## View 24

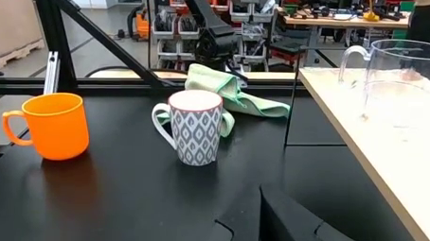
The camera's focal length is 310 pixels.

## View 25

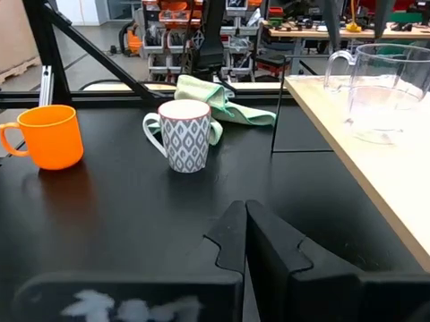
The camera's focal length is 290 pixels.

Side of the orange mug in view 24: left.
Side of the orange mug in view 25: left.
